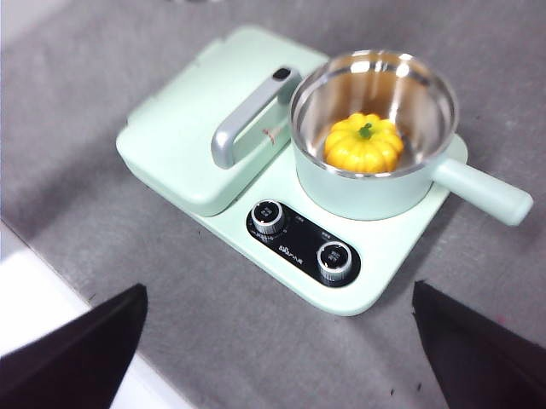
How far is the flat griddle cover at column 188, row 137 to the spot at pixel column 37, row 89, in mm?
399
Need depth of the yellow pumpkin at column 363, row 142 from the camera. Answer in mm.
386
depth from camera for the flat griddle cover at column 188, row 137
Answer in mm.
448
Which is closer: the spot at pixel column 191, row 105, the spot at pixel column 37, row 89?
spot at pixel column 191, row 105
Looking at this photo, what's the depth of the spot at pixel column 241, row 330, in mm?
416
